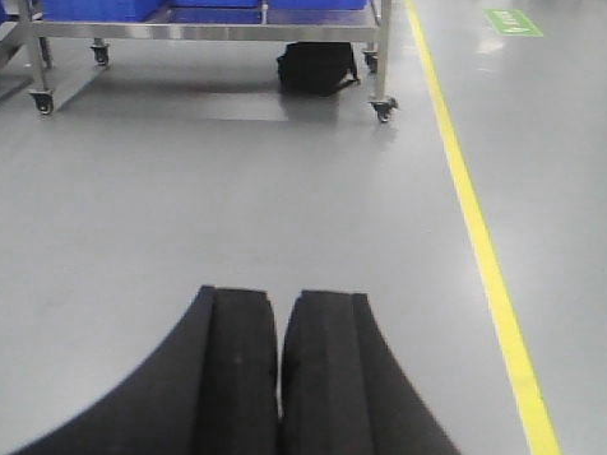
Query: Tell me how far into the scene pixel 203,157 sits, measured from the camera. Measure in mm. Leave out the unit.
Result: 2368
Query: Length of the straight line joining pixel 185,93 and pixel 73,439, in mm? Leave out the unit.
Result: 3025
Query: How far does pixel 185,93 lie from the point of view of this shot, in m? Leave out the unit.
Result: 2.975
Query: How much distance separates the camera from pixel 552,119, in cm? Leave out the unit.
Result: 269.4
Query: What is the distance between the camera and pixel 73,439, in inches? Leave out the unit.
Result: 3.0
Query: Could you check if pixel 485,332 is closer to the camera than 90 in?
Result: Yes
